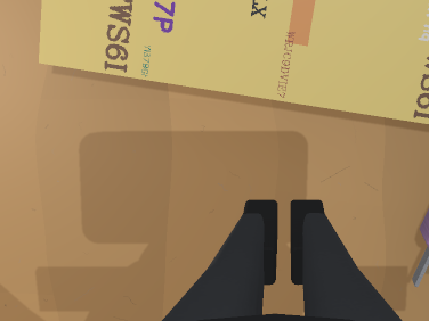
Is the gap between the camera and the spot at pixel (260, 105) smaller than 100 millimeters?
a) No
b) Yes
a
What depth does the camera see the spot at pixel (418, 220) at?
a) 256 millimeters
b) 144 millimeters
a
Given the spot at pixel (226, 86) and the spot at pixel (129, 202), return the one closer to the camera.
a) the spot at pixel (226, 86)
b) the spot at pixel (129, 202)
a
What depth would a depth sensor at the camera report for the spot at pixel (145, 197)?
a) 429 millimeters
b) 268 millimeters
b
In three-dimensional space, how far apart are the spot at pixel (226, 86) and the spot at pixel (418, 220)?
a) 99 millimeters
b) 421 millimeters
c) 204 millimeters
a
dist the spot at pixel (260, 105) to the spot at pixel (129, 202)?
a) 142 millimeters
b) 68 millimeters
b
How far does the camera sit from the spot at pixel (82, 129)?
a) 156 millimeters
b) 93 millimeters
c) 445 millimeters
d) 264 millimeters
d
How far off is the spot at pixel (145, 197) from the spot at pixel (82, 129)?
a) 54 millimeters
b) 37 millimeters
b
